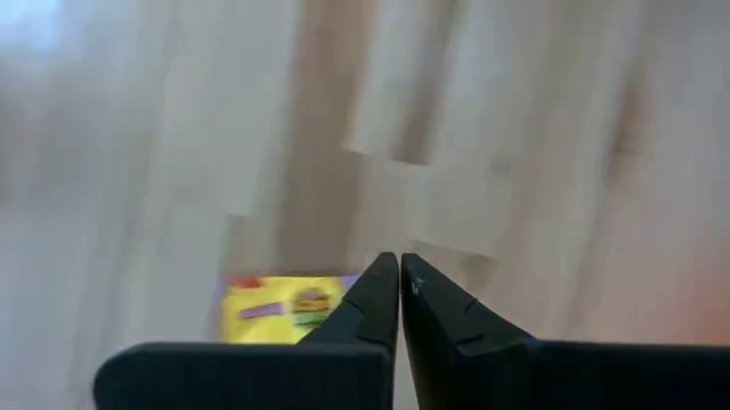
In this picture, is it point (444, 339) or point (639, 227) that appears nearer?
point (444, 339)

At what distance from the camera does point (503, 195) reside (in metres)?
0.20

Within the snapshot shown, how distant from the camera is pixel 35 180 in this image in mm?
215

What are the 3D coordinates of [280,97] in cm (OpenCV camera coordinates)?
(-4.9, -6.2, 20.7)

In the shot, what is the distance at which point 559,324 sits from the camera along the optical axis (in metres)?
0.20

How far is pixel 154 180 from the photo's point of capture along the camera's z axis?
0.21 metres

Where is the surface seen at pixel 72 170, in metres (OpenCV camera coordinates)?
(-0.172, -0.022, 0.214)

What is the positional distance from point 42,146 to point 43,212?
0.127 ft

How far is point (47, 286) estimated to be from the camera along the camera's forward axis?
0.22 meters

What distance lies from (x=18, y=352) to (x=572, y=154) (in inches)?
13.30

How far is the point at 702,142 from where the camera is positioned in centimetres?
19.6

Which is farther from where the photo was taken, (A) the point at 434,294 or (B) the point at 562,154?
(B) the point at 562,154

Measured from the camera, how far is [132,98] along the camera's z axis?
211mm

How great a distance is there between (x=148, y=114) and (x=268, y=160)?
75 millimetres

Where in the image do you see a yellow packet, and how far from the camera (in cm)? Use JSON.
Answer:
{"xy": [290, 308], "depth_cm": 20.0}

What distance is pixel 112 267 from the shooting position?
21.3 centimetres

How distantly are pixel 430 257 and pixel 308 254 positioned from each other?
0.223 ft
